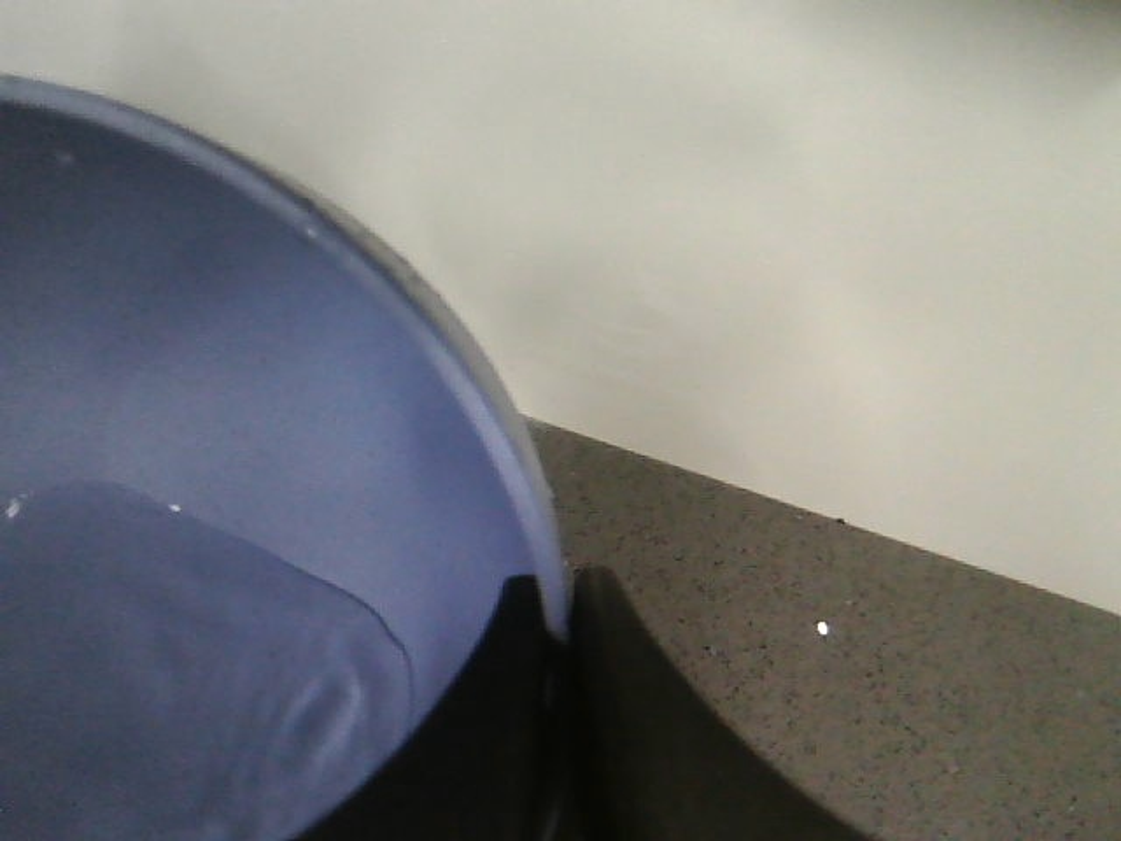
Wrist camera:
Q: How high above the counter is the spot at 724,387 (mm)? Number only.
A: 59
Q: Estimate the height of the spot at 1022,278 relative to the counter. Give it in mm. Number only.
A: 164
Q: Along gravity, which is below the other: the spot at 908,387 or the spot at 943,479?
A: spot at 943,479
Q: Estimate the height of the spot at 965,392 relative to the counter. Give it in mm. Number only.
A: 98
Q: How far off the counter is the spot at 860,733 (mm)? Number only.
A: 0
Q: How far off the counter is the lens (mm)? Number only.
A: 361
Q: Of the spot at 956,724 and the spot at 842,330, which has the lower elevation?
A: spot at 956,724
